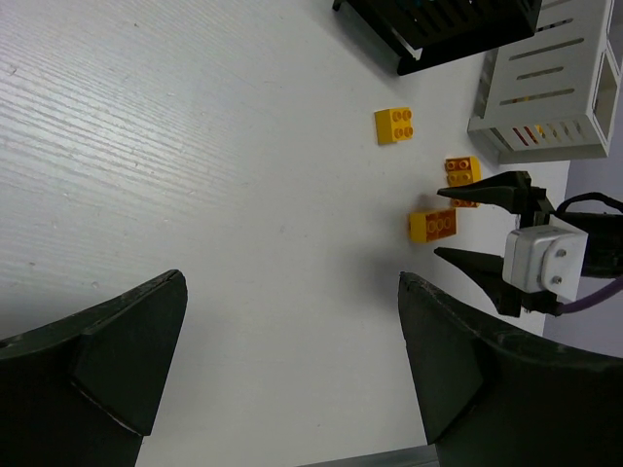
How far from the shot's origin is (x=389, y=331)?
16.44 inches

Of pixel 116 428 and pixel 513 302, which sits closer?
pixel 116 428

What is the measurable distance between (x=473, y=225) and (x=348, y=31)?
30.8 centimetres

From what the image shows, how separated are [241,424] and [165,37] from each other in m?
0.289

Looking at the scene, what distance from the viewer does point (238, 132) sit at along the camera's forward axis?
28.5 cm

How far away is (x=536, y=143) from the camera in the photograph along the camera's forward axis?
0.495 metres

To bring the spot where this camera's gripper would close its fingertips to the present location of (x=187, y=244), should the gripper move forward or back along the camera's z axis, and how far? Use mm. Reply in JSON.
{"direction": "forward", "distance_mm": 117}

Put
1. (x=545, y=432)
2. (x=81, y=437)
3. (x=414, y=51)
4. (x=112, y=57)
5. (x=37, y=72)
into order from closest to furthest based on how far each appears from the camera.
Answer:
(x=545, y=432) < (x=81, y=437) < (x=37, y=72) < (x=112, y=57) < (x=414, y=51)

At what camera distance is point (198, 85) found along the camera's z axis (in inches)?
10.36

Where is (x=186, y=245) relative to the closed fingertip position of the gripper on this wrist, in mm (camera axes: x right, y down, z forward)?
(-76, -11, 116)

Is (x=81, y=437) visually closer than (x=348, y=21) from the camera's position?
Yes

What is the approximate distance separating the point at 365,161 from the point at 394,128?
0.138ft

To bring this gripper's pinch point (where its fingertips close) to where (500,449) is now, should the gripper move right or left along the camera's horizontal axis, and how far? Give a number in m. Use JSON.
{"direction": "right", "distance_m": 0.044}

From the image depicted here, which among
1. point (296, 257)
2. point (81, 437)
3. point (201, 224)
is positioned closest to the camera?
point (81, 437)

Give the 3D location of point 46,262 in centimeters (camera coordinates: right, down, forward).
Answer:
(-14.6, 1.4, 21.4)

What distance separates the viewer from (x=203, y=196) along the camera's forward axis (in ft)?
0.890

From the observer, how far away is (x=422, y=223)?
410 mm

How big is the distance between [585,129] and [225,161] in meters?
0.407

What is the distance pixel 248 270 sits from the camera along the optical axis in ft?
0.980

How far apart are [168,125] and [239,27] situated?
9.5 cm

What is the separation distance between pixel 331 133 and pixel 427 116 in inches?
6.11

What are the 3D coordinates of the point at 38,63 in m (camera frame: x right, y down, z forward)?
(-0.145, -0.094, 0.206)

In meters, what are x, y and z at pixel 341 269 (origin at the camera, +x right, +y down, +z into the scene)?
(0.035, 0.030, 0.364)

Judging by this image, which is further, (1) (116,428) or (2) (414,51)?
(2) (414,51)

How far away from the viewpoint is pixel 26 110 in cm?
20.4

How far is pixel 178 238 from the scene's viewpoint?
10.30 inches

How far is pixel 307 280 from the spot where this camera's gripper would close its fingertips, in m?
0.189
